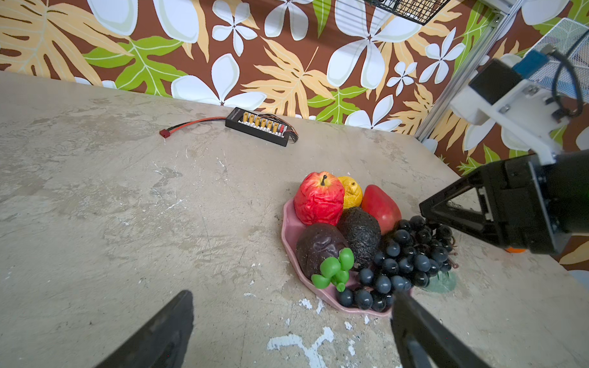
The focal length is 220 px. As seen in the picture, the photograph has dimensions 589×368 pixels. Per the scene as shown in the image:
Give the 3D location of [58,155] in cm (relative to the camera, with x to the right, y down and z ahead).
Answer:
(-31.9, -3.7, 28.8)

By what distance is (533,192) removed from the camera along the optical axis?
0.153 metres

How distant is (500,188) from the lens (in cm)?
17.1

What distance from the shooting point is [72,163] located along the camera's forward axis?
28.5 cm

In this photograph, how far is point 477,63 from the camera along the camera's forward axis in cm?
67.6

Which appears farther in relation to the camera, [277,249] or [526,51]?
[526,51]

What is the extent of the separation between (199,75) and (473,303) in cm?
66.2

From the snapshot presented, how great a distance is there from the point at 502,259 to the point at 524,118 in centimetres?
36.4

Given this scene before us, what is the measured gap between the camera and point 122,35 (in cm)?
42.5

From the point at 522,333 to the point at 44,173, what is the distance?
0.666 metres

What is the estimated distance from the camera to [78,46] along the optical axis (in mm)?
417

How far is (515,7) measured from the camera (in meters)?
0.590

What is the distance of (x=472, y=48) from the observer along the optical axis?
0.671 metres

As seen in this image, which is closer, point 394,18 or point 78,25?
point 78,25

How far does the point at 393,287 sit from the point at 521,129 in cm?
18.2

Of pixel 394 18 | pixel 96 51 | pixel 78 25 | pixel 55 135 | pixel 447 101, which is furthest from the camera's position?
pixel 447 101

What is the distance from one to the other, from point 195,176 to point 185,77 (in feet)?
0.980

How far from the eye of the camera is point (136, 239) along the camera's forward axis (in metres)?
0.241

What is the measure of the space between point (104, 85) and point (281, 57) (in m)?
0.403

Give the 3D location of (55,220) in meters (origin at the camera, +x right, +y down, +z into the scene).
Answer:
(-0.257, 0.037, 0.230)

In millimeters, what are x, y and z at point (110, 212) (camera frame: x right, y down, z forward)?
(-218, 32, 254)

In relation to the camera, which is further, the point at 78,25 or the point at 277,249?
the point at 78,25

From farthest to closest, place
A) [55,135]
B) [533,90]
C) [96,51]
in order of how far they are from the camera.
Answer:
[96,51] > [55,135] > [533,90]
